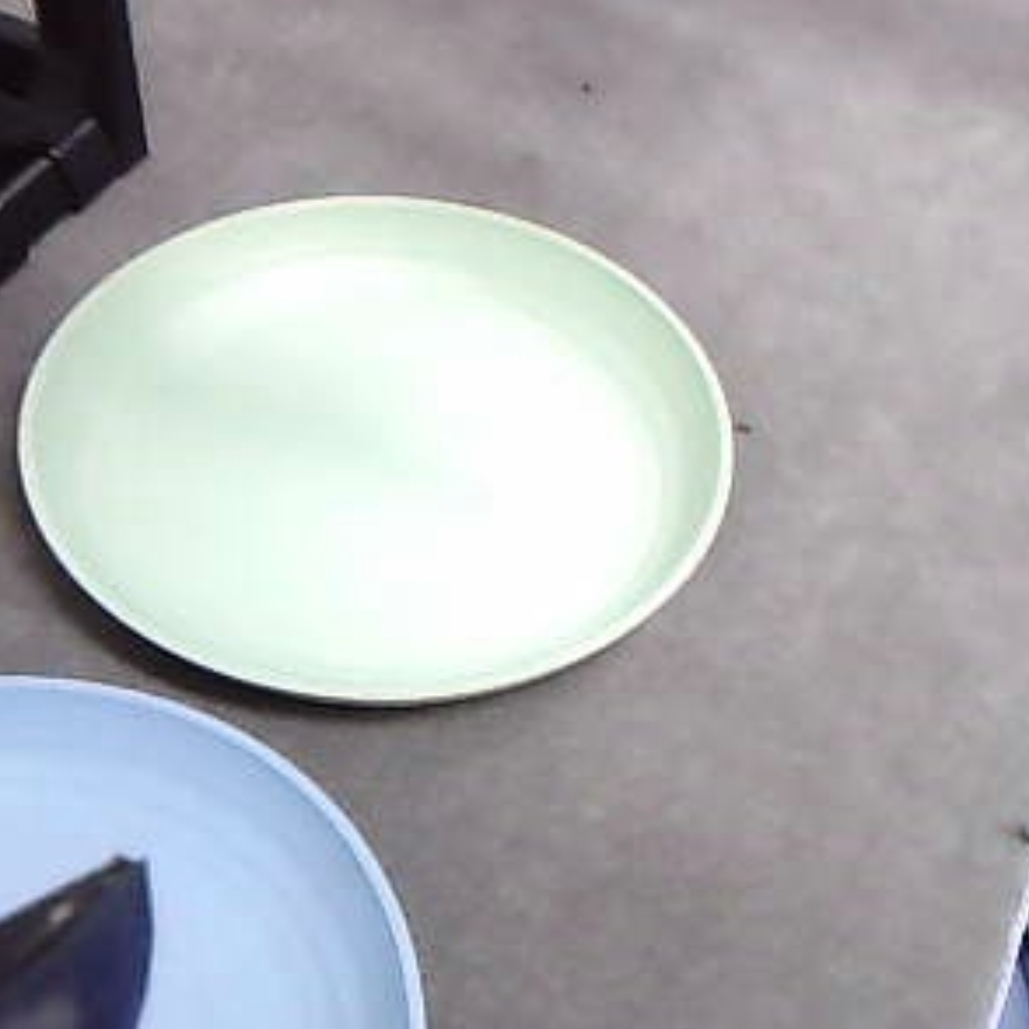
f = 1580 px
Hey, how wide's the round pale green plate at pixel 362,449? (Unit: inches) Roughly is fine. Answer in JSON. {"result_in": 8}
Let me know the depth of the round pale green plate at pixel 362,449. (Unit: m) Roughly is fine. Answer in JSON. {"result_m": 0.48}
